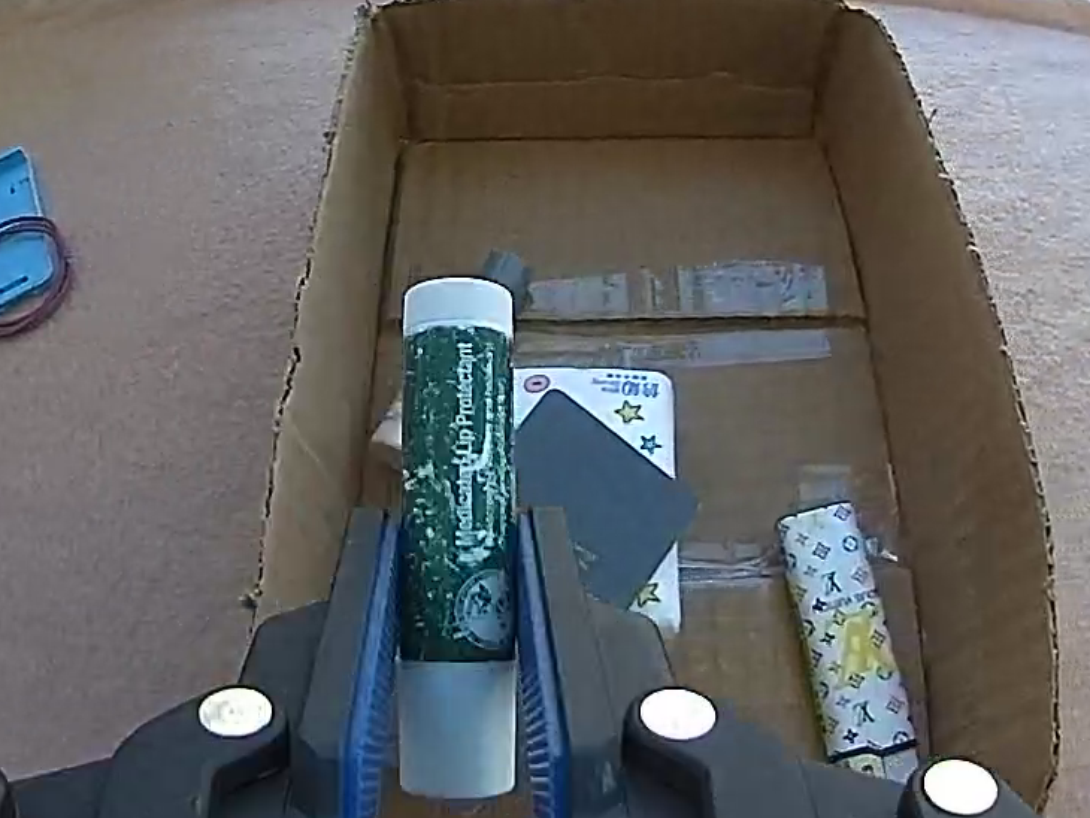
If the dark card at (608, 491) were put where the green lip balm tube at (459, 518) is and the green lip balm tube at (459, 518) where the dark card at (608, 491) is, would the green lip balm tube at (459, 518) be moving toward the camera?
no
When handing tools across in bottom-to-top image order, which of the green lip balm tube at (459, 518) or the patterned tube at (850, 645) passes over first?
the patterned tube
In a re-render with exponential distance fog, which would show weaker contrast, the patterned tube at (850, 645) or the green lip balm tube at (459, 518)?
the patterned tube
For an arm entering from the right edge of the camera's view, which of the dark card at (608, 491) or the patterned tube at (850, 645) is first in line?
the patterned tube
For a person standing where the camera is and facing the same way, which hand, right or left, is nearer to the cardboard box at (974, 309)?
right
